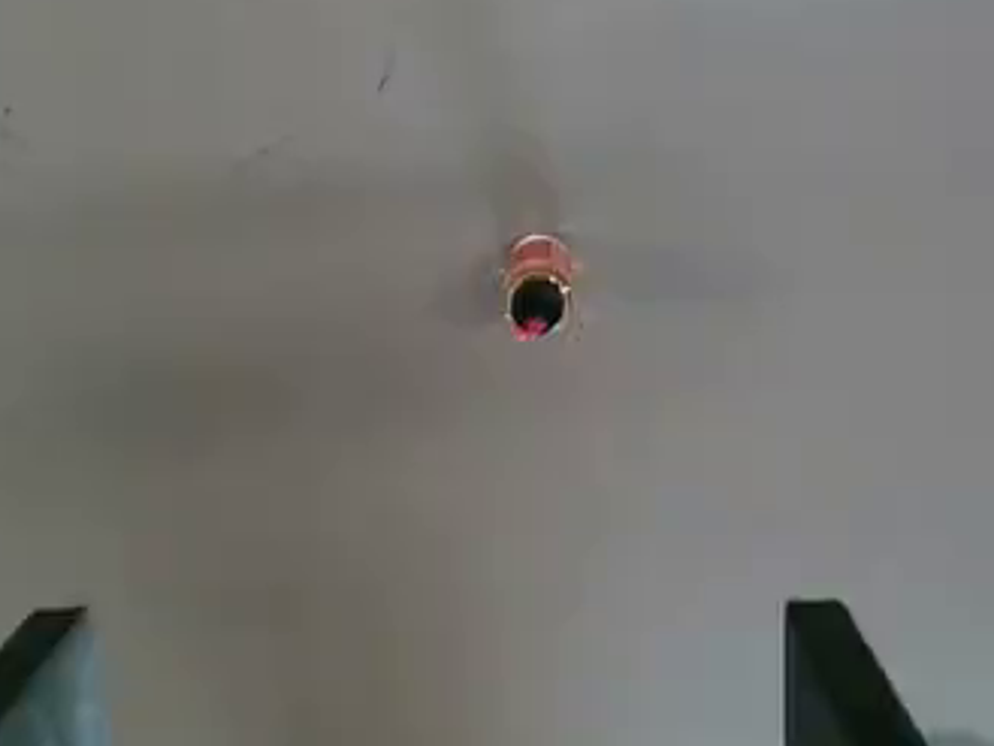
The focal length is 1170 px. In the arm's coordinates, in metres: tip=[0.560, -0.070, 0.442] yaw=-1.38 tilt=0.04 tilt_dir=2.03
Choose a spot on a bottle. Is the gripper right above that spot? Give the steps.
Bottle: at (539, 291)
Going straight down, the gripper lands at: (535, 199)
Offset right in the image ≈ 0.003 m
Offset up in the image ≈ -0.035 m
Image right, in the arm's axes = (cos(yaw), sin(yaw)) = (cos(-1.38), sin(-1.38)) = (0.190, -0.982)
Image up, in the arm's axes = (-sin(yaw), cos(yaw)) = (0.982, 0.190)
Move = offset right · image right + offset up · image up = 0.003 · (0.190, -0.982) + (-0.035) · (0.982, 0.190) = (-0.034, -0.010) m
New position = tip + move = (0.560, -0.070) + (-0.034, -0.010) = (0.526, -0.080) m
Length of the move = √((-0.034)² + (-0.010)²) = 0.035 m
Lined up (within 0.02 m)? 0.035 ≥ 0.02, so no
